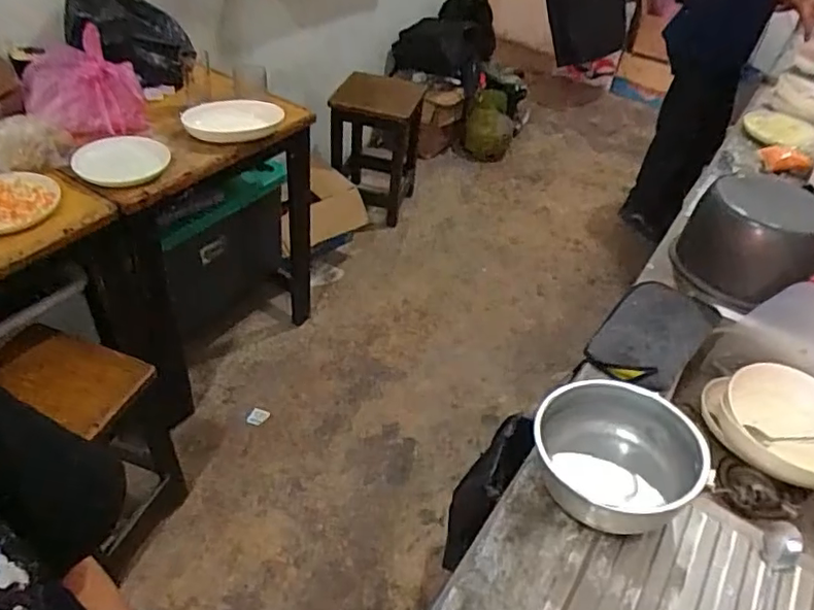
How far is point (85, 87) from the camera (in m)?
1.20
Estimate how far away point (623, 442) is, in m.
0.68
